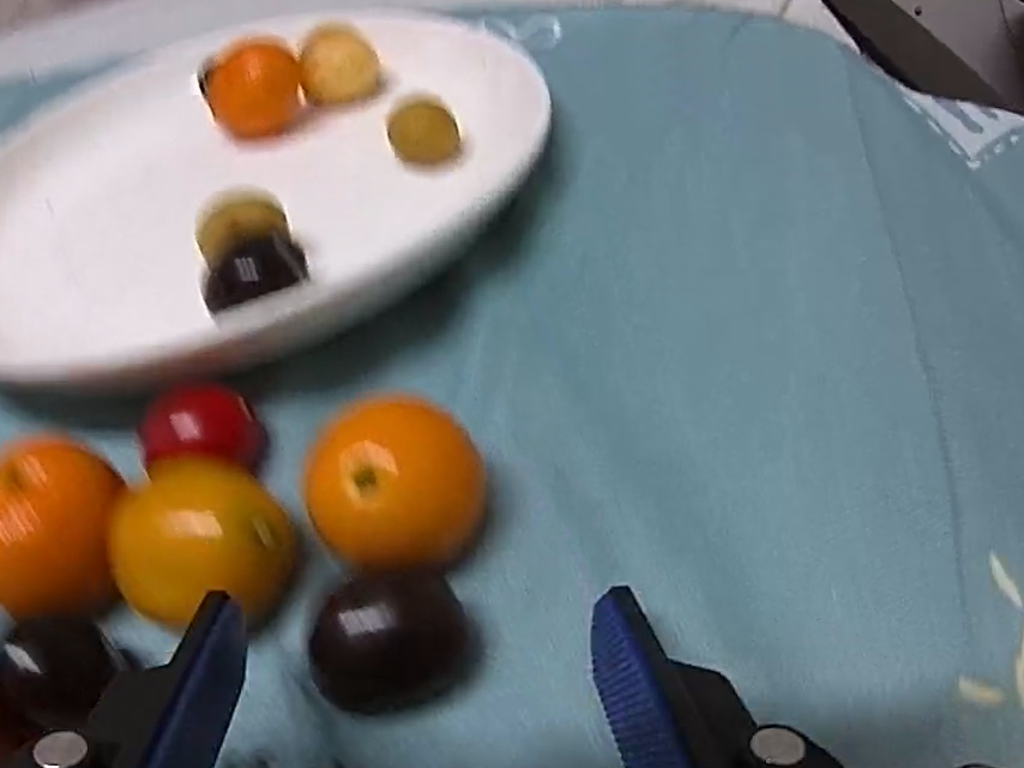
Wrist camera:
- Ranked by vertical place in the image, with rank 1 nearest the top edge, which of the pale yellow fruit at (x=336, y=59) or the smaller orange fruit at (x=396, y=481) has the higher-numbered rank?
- the smaller orange fruit
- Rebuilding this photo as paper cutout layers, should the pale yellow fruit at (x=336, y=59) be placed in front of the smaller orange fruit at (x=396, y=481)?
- no
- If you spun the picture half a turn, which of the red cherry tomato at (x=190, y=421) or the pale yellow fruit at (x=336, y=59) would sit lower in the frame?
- the pale yellow fruit
